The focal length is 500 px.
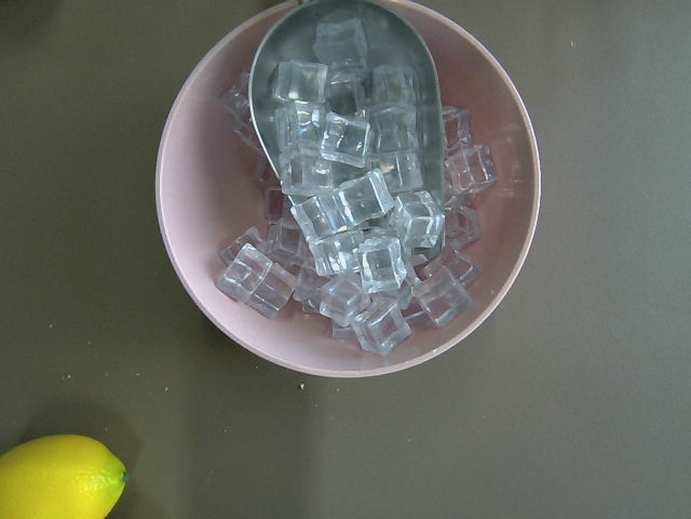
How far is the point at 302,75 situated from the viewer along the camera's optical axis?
267 millimetres

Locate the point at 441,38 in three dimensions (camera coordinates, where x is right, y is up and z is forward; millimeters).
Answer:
(50, 117, 267)

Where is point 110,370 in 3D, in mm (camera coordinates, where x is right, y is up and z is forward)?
(-172, -82, 364)

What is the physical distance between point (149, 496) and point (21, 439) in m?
0.10

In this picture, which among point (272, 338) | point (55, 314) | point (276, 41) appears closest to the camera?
point (276, 41)

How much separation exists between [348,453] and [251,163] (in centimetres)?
21.3

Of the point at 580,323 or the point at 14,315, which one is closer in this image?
the point at 580,323

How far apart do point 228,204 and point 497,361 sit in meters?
0.21

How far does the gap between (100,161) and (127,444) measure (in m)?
0.21

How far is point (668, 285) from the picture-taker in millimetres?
342

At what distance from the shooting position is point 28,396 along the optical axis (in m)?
0.37

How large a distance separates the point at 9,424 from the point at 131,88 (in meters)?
0.26

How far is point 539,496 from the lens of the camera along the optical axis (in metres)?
0.35

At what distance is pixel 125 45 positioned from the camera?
364mm

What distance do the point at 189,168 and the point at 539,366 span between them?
0.866ft

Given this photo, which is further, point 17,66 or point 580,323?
point 17,66

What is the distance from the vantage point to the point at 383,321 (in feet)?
0.91

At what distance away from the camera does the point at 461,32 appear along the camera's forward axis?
25.5 cm

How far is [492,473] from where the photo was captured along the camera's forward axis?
349 mm

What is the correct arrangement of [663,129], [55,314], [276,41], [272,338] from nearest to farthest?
[276,41], [272,338], [663,129], [55,314]

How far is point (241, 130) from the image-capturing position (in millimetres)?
309

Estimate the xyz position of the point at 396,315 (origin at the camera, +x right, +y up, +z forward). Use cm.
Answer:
(2.8, -3.2, 27.9)
